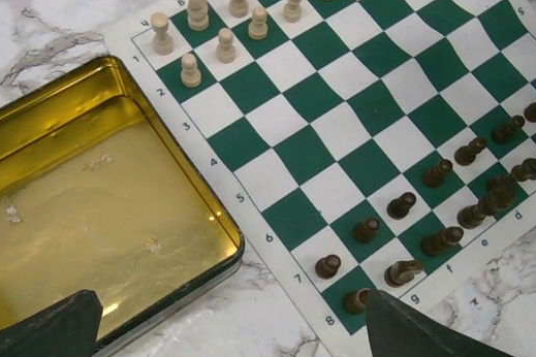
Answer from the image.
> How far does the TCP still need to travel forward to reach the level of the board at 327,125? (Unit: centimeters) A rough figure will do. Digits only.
22
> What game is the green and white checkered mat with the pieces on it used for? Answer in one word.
Chess
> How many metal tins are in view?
There is one metal tin in view.
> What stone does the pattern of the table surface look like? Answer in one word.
Marble
